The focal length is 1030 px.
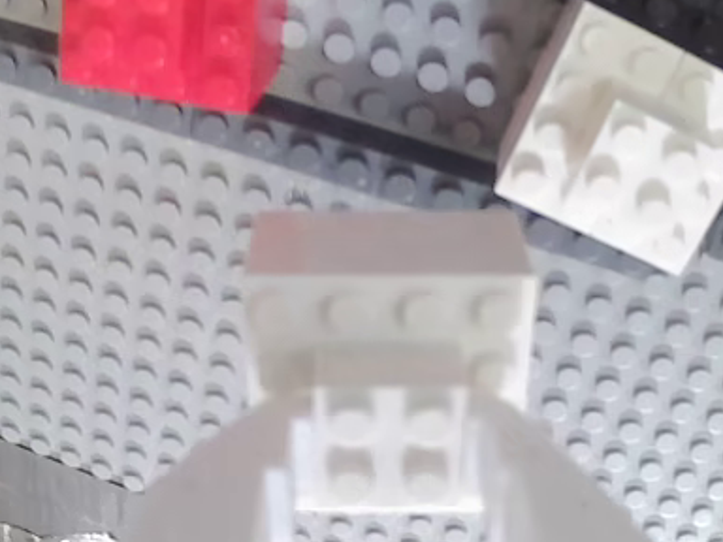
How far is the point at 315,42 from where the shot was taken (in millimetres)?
155

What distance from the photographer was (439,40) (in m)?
0.150

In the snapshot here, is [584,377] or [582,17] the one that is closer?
[582,17]

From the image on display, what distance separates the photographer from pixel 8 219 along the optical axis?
19.2cm

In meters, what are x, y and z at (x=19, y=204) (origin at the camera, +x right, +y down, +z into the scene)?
(-0.066, -0.012, 0.188)

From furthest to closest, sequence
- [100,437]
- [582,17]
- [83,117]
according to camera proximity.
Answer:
[100,437]
[83,117]
[582,17]

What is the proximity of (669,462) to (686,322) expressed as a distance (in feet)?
0.108

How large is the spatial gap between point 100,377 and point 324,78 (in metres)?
0.089

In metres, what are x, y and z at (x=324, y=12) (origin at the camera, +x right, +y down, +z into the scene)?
(-0.006, -0.039, 0.152)

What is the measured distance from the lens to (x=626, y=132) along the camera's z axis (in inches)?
5.29

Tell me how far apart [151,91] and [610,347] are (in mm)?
92

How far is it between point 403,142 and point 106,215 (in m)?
0.061

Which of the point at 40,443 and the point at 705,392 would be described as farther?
the point at 40,443

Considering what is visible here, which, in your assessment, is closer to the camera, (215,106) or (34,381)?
(215,106)

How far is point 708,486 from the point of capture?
0.619 feet

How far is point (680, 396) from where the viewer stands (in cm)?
18.1

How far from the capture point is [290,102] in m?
0.161

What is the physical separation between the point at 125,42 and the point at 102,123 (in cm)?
3.5

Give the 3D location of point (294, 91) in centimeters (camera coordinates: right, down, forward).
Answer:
(-1.1, -2.8, 16.0)

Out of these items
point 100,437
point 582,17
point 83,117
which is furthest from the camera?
point 100,437

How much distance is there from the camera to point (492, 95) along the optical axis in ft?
0.496

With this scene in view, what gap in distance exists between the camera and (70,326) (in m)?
0.203

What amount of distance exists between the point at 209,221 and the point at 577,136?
0.070m
